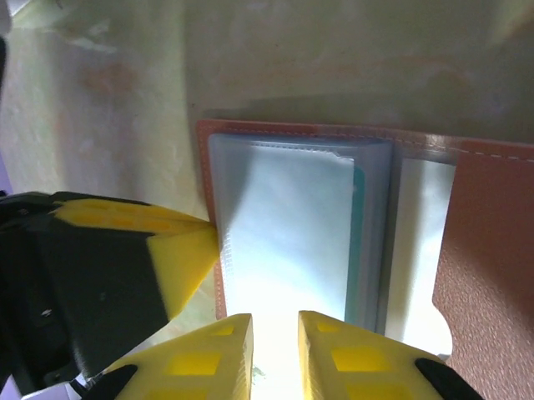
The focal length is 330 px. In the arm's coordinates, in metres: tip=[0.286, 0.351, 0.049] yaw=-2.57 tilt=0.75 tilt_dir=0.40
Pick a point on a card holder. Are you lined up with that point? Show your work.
Card holder: pixel (488, 250)
Where the gripper would land, going straight down: (310, 300)
Gap right in the image ~ 0.043 m
Gap up in the image ~ 0.026 m
Image right, in the arm's axes = (cos(yaw), sin(yaw)) = (cos(-2.57), sin(-2.57)) = (-0.841, -0.541)
Image up, in the arm's axes = (-sin(yaw), cos(yaw)) = (0.541, -0.841)
Move = gap right * image right + gap up * image up = 0.043 * (-0.841, -0.541) + 0.026 * (0.541, -0.841) = (-0.022, -0.045) m
Target = tip + move = (0.286, 0.351) + (-0.022, -0.045) = (0.264, 0.306) m
Distance to move = sqrt((-0.022)**2 + (-0.045)**2) = 0.050 m
Lined up (within 0.02 m)? 0.050 >= 0.02, so no
